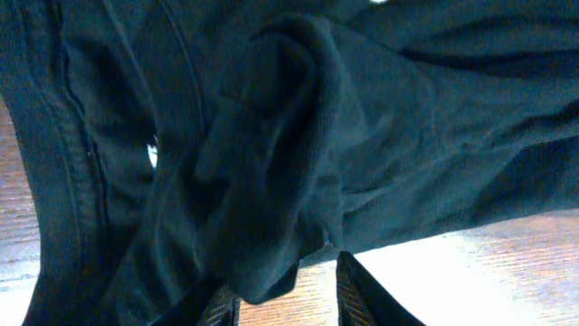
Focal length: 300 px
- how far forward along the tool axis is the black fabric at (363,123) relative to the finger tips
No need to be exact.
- 5 cm
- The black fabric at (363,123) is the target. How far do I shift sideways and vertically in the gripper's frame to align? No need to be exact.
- right 3 cm, up 3 cm
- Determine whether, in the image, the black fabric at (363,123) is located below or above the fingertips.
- above
